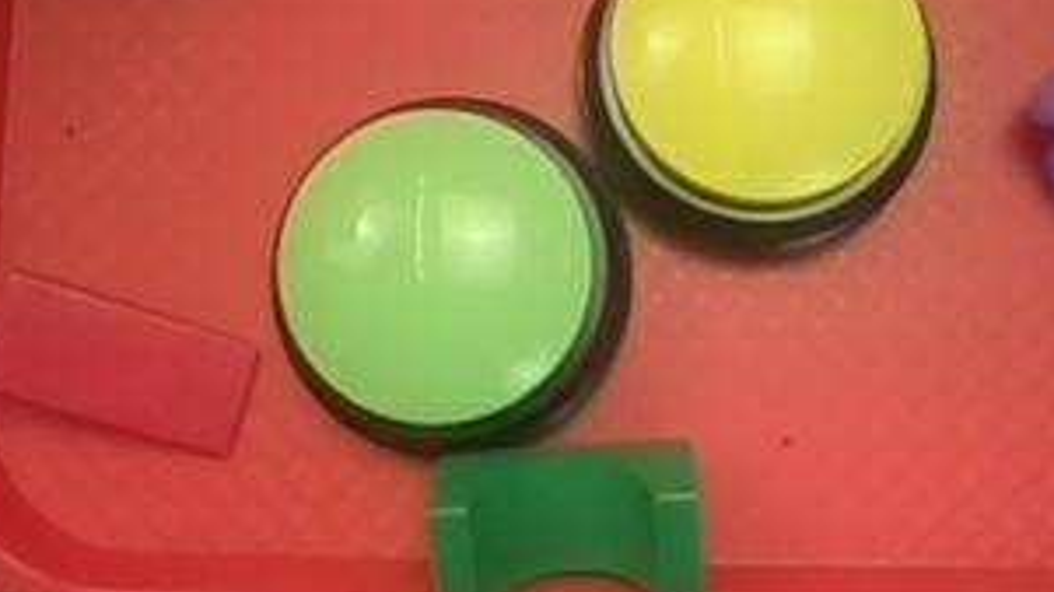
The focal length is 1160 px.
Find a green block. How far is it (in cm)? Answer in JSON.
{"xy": [562, 530], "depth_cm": 27.3}
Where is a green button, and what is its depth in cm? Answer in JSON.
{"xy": [442, 260], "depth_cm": 25.8}
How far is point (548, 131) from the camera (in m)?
0.269
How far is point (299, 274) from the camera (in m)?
0.259
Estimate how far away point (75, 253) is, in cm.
28.9
